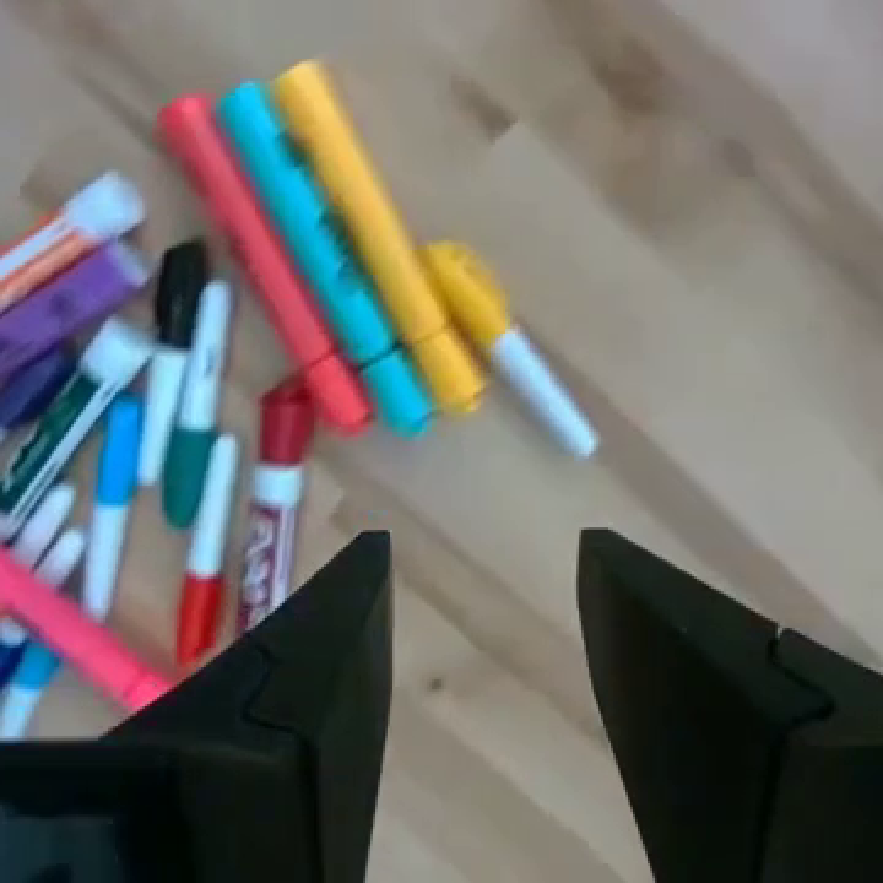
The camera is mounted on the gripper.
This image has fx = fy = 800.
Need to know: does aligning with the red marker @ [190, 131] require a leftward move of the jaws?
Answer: yes
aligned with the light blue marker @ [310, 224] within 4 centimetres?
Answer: no
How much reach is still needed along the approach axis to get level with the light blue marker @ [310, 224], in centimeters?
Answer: 16.5
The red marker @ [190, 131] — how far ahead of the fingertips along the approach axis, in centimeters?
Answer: 17.2
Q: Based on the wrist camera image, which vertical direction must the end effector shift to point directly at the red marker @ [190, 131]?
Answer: up
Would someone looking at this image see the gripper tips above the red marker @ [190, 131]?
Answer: no
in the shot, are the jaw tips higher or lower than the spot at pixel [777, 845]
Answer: higher
